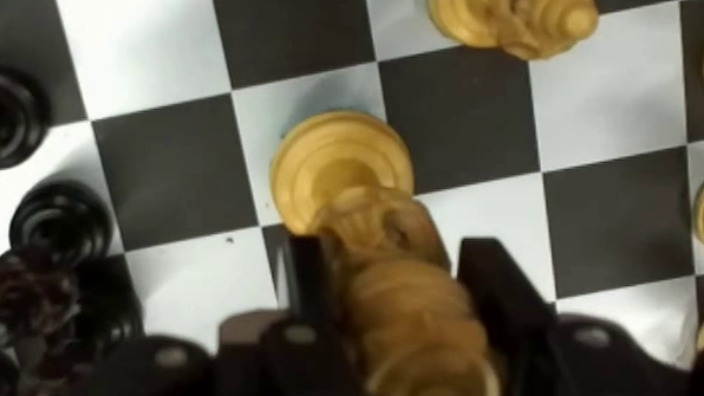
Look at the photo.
Q1. Distance, the pale chessman at (410, 323) to point (189, 24)? [centimeters]
A1. 11.8 cm

Q2. please estimate depth for point (189, 24)
[centimeters]
A2. 22.6 cm

Q3. What's the camera's distance to point (476, 315)? [centimeters]
A3. 16.1 cm

Q4. So how far away from us is point (339, 365) in this picture? [centimeters]
A4. 11.9 cm

Q5. What depth would a depth sensor at the camera report for point (17, 34)? [centimeters]
A5. 22.1 cm

Q6. the depth at the pale chessman at (410, 323)? [centimeters]
A6. 14.3 cm

